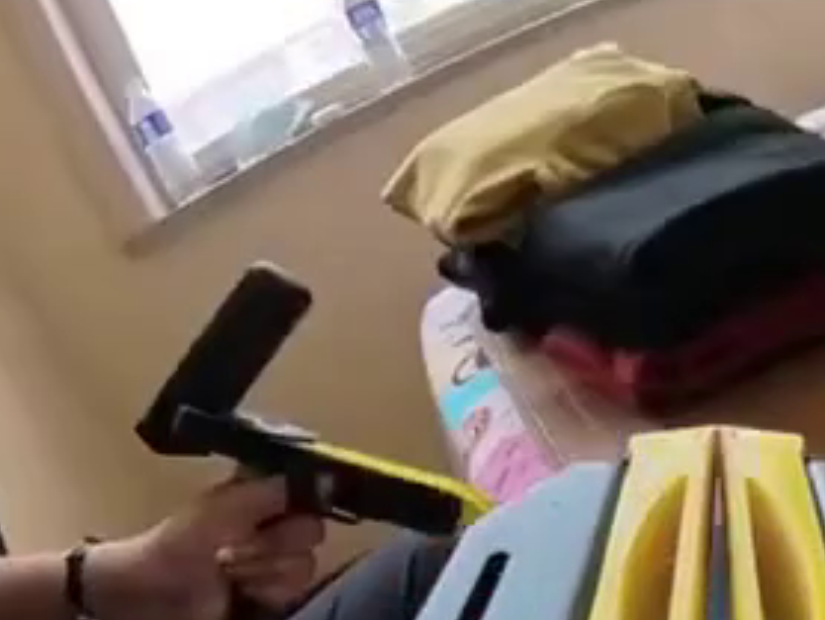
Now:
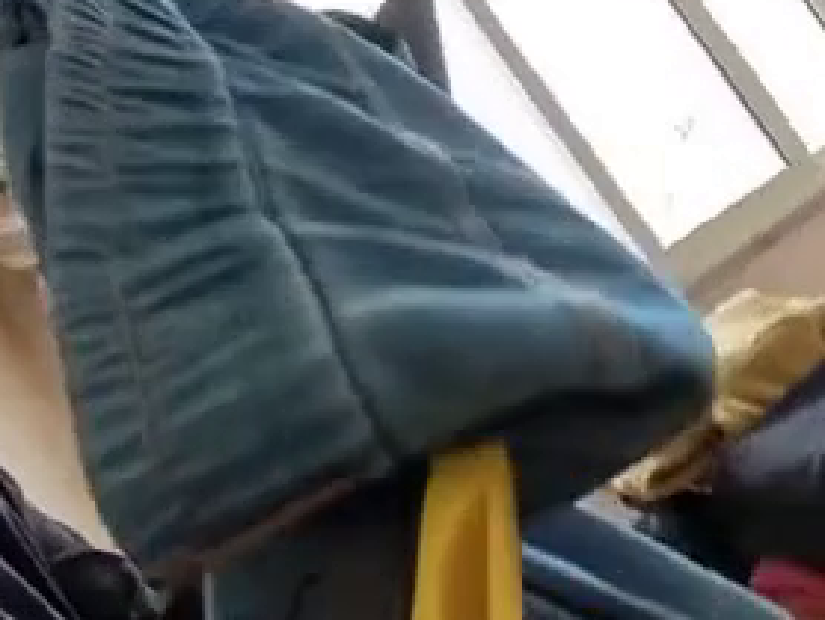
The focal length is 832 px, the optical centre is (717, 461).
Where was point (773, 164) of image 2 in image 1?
out of view
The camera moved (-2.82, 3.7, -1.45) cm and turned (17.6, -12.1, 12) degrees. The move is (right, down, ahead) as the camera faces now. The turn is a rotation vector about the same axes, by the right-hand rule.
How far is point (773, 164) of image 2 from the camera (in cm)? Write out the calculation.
Match in image 1: out of view, so can't triangulate
Depth ≈ 205.6 cm
